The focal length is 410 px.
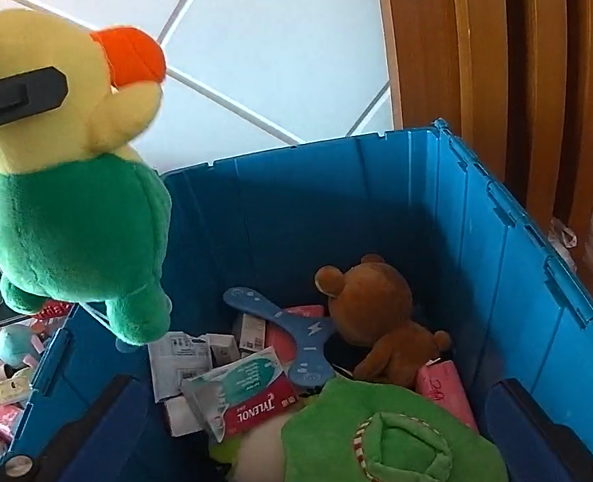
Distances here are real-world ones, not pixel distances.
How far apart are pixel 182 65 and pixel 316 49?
10.16 inches

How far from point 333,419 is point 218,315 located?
298 millimetres

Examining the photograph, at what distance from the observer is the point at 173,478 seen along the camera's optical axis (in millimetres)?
368

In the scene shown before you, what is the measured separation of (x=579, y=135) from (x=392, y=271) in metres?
0.58

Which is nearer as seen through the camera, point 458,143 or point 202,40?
point 458,143

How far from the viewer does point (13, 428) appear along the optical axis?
0.47 m

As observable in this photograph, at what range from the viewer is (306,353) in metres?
0.51

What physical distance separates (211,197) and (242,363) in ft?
0.82

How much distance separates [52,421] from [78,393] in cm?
3.9

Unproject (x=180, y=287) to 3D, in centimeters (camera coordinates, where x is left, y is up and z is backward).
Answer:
(15.2, -6.0, -52.4)

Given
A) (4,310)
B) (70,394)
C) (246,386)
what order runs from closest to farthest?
(70,394)
(246,386)
(4,310)

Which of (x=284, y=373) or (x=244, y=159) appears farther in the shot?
(x=244, y=159)

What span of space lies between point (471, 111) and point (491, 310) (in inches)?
17.66

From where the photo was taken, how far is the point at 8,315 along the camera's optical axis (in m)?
0.82

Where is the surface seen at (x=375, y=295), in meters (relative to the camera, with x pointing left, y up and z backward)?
(-0.099, -0.068, -0.505)

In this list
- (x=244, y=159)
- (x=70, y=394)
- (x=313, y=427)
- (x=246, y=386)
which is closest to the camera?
(x=70, y=394)

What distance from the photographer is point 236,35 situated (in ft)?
2.29

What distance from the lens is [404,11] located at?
597 millimetres

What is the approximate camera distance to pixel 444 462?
0.32 meters

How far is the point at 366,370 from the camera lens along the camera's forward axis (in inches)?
19.07

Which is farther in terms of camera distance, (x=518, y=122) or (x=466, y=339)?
(x=518, y=122)

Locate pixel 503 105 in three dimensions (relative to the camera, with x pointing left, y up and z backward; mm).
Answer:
(-377, 254, -661)

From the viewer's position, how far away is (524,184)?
30.82 inches
